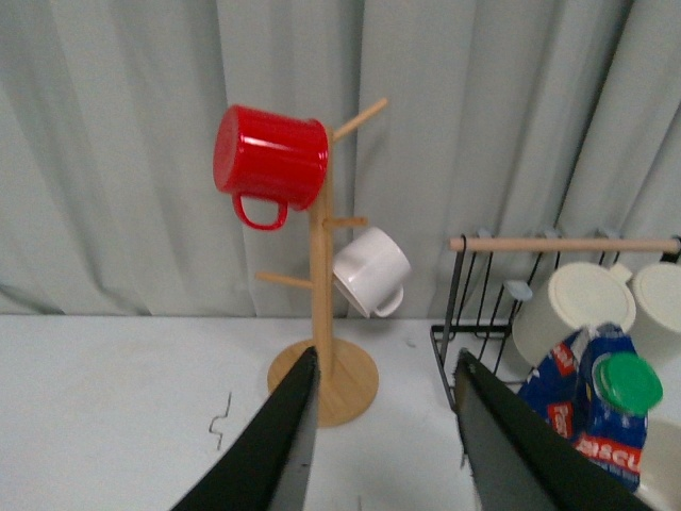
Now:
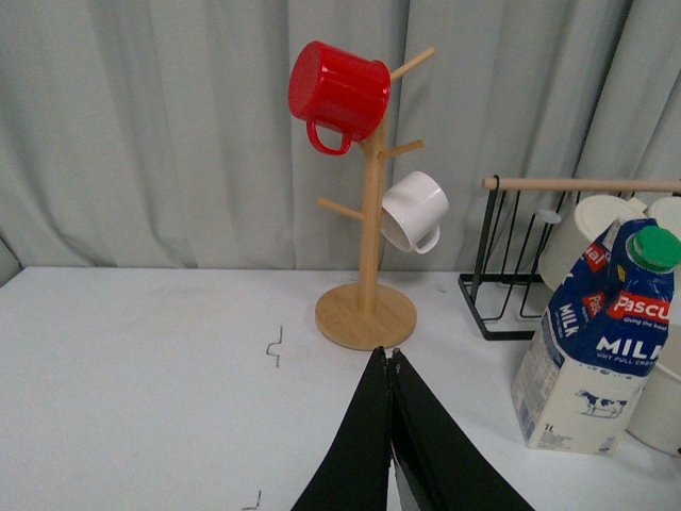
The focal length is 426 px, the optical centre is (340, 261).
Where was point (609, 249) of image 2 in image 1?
[577, 359]
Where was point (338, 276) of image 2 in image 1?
[300, 326]
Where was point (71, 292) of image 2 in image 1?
[8, 347]
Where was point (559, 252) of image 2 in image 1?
[532, 324]
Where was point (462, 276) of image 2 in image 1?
[433, 328]
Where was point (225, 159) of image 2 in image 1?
[165, 211]
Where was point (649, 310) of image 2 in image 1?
[617, 456]
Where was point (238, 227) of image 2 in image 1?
[188, 277]
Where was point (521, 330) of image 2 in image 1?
hidden
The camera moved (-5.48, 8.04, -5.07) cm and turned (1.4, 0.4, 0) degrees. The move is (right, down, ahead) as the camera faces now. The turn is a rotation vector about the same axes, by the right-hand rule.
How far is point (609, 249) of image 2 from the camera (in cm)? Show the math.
In image 1: (577, 359)
Lens distortion: small
Without the rotation = (577, 359) rotated by (-1.4, -0.4, 0) degrees = (575, 370)
Shift in y = 370 - 249 = 121 px
Pixels from centre = 370 - 261 = 109 px
Depth = (focal length * move down - pixels from centre * move ahead) / shift = (426 * 8.04 - 109 * (-5.07)) / 121 = (3425.04 - (-552.63)) / 121 = 3977.67 / 121 = 32.9 cm
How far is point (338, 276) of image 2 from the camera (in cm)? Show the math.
In image 1: (300, 326)
Lens distortion: small
Without the rotation = (300, 326) rotated by (-1.4, -0.4, 0) degrees = (297, 337)
Shift in y = 337 - 276 = 61 px
Pixels from centre = 337 - 261 = 76 px
Depth = (focal length * move down - pixels from centre * move ahead) / shift = (426 * 8.04 - 76 * (-5.07)) / 61 = (3425.04 - (-385.32)) / 61 = 3810.36 / 61 = 62.5 cm
